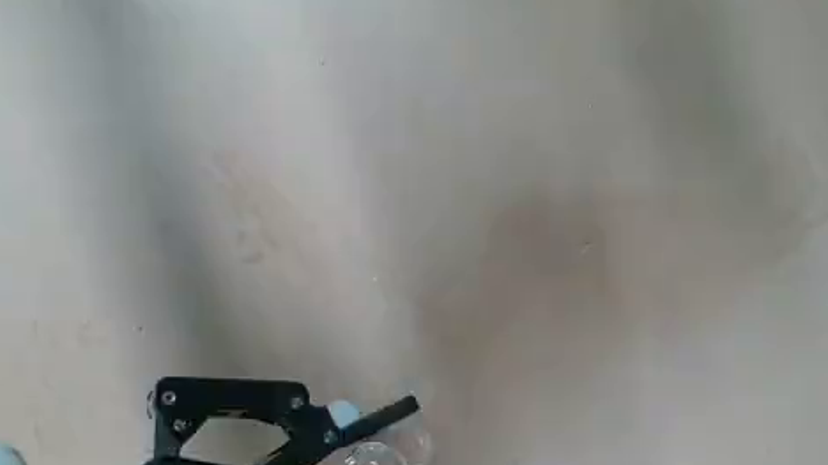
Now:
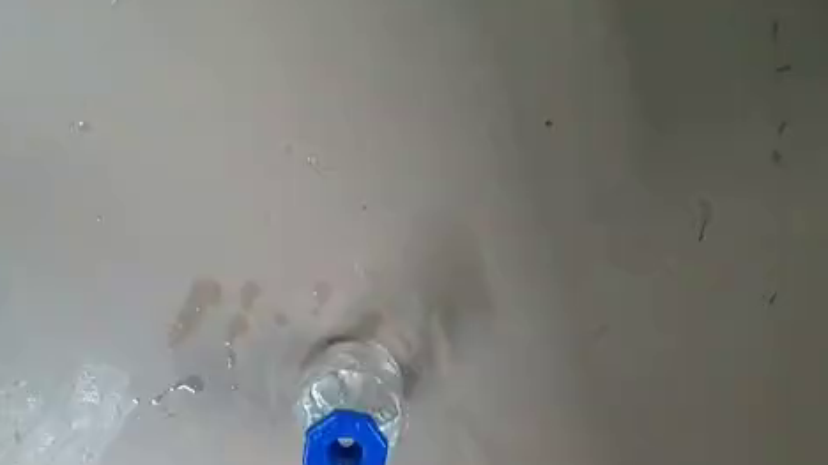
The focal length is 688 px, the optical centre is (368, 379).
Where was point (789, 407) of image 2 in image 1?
out of view
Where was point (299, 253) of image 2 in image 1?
out of view
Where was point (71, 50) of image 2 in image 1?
out of view
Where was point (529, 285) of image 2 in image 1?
out of view
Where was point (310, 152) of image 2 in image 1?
out of view
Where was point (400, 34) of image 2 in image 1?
out of view
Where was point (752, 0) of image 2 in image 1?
out of view
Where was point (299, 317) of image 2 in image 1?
out of view
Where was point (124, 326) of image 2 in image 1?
out of view
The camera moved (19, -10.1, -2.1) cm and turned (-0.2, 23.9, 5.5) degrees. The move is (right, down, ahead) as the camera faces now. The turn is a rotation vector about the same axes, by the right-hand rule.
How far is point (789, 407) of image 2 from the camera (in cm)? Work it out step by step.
Match in image 1: out of view, so can't triangulate
Depth by eye ~ 38.6 cm
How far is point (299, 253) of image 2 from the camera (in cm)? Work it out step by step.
Match in image 1: out of view, so can't triangulate
Depth by eye ~ 36.8 cm
